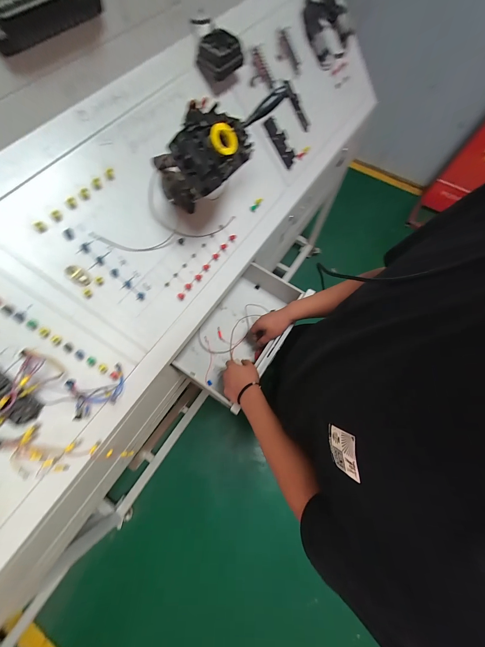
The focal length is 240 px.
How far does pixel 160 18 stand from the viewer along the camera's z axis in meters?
0.509

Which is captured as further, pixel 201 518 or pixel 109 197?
pixel 201 518

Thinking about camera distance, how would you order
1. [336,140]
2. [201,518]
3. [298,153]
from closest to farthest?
[298,153]
[336,140]
[201,518]

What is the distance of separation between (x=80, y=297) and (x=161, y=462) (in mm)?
1135

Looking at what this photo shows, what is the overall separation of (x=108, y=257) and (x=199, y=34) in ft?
1.852

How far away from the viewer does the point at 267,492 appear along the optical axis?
116.9 centimetres

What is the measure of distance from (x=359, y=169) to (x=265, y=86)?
4.653 ft

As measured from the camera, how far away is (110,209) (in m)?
0.502

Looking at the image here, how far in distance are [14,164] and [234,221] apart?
44.1cm

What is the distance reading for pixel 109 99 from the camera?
48.6cm

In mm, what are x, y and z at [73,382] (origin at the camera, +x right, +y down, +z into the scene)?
(-334, 117, 482)

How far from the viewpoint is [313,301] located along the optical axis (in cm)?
59.2

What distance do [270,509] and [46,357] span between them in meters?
1.154

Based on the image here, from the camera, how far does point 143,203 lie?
534 millimetres

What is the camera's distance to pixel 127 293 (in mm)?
523

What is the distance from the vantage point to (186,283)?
598 millimetres

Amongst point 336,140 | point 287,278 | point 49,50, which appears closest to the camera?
point 49,50

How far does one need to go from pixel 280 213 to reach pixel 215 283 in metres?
0.324

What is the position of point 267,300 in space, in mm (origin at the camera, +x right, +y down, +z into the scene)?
(86, -78, 832)

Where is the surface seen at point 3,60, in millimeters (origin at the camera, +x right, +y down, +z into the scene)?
(-345, -379, 352)

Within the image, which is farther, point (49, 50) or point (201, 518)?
point (201, 518)

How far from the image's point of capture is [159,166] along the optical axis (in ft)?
1.745
